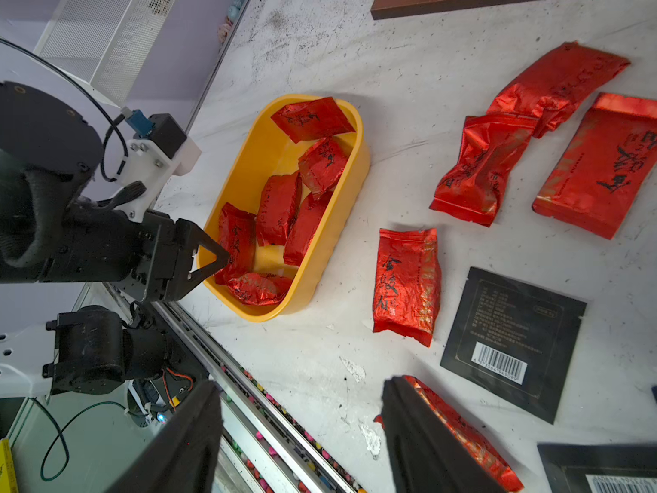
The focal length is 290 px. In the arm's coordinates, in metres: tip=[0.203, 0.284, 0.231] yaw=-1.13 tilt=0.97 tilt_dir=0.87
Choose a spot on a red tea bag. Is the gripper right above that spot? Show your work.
Red tea bag: at (408, 271)
Where the gripper would land: (421, 369)
Offset right in the picture: about 0.004 m
Offset up in the picture: about 0.080 m
Picture right, in the arm's axes = (cos(yaw), sin(yaw)) = (cos(-1.13), sin(-1.13)) = (0.427, -0.904)
Picture up, in the arm's axes = (-sin(yaw), cos(yaw)) = (0.904, 0.427)
Move = offset right * picture right + offset up * picture up = 0.004 * (0.427, -0.904) + 0.080 * (0.904, 0.427) = (0.074, 0.031) m
Target = tip + move = (0.203, 0.284) + (0.074, 0.031) = (0.277, 0.315) m
Distance to move = sqrt(0.074^2 + 0.031^2) = 0.080 m
Lined up (within 0.02 m)? 0.080 >= 0.02, so no
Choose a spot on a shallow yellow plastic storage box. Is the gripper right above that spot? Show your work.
Shallow yellow plastic storage box: at (268, 155)
Where the gripper would land: (421, 369)
Offset right in the picture: about -0.161 m
Offset up in the picture: about 0.253 m
Picture right, in the arm's axes = (cos(yaw), sin(yaw)) = (cos(-1.13), sin(-1.13)) = (0.427, -0.904)
Picture up, in the arm's axes = (-sin(yaw), cos(yaw)) = (0.904, 0.427)
Move = offset right * picture right + offset up * picture up = -0.161 * (0.427, -0.904) + 0.253 * (0.904, 0.427) = (0.160, 0.254) m
Target = tip + move = (0.203, 0.284) + (0.160, 0.254) = (0.363, 0.538) m
Distance to move = sqrt(0.160^2 + 0.254^2) = 0.300 m
Lined up (within 0.02 m)? 0.300 >= 0.02, so no
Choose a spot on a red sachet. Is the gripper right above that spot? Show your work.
Red sachet: at (629, 128)
Where the gripper would land: (421, 369)
Offset right in the picture: about 0.179 m
Offset up in the picture: about 0.164 m
Picture right, in the arm's axes = (cos(yaw), sin(yaw)) = (cos(-1.13), sin(-1.13)) = (0.427, -0.904)
Picture up, in the arm's axes = (-sin(yaw), cos(yaw)) = (0.904, 0.427)
Move = offset right * picture right + offset up * picture up = 0.179 * (0.427, -0.904) + 0.164 * (0.904, 0.427) = (0.225, -0.092) m
Target = tip + move = (0.203, 0.284) + (0.225, -0.092) = (0.428, 0.192) m
Distance to move = sqrt(0.225^2 + (-0.092)^2) = 0.243 m
Lined up (within 0.02 m)? 0.243 >= 0.02, so no
